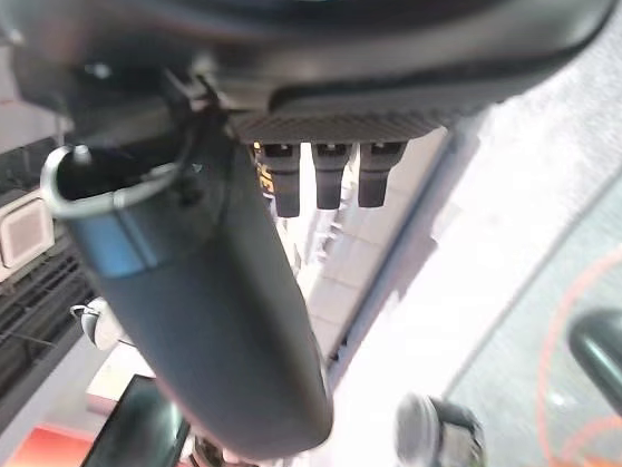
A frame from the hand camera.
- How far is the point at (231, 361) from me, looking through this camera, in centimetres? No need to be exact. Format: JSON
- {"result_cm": 6}
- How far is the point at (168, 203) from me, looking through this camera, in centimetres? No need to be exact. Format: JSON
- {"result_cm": 5}
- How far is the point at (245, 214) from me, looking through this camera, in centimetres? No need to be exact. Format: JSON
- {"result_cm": 6}
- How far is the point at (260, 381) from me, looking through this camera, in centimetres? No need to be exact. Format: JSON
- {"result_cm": 7}
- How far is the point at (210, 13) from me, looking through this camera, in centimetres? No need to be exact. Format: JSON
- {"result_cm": 4}
